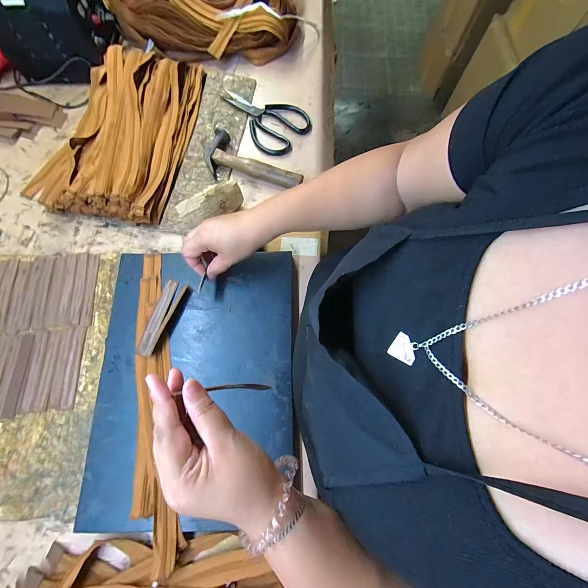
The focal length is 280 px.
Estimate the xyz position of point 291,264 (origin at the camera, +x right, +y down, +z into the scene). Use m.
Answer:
(-0.005, -0.051, 0.477)

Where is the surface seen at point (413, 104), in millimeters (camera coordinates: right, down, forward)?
(618, -980, 1432)

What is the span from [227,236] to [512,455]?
1.166ft

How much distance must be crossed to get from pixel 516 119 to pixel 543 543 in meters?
0.249

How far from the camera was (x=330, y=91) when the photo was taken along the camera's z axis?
66.0 centimetres

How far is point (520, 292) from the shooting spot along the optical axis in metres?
0.172

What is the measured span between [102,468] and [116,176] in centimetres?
46.9

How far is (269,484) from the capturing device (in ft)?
0.733

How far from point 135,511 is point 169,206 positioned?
1.570 ft

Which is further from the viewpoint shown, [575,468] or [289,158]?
[289,158]

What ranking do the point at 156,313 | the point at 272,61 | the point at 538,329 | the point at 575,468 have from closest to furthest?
the point at 575,468 → the point at 538,329 → the point at 156,313 → the point at 272,61

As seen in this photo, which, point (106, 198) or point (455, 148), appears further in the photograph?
point (106, 198)

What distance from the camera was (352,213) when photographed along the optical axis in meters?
0.375

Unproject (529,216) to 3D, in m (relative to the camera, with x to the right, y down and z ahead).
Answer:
(0.144, -0.047, 0.169)

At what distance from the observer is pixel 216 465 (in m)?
0.209

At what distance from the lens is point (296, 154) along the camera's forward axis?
55.9 centimetres

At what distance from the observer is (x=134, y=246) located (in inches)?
19.90

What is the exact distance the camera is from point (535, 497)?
0.134 m

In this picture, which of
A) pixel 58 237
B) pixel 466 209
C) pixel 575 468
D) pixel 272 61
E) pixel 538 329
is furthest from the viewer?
pixel 272 61

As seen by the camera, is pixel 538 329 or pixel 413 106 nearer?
pixel 538 329

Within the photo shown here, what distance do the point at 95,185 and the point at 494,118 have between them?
561 mm

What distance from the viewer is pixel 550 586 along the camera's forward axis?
0.416ft

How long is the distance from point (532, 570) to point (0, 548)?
2.010 ft
